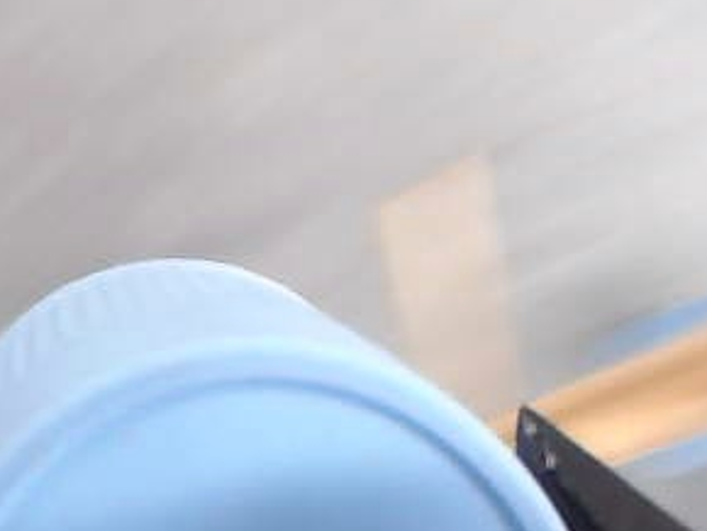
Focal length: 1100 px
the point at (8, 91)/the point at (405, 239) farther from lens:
point at (405, 239)
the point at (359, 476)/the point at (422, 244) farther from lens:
point at (422, 244)
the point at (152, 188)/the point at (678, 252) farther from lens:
point at (678, 252)
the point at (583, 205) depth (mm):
670
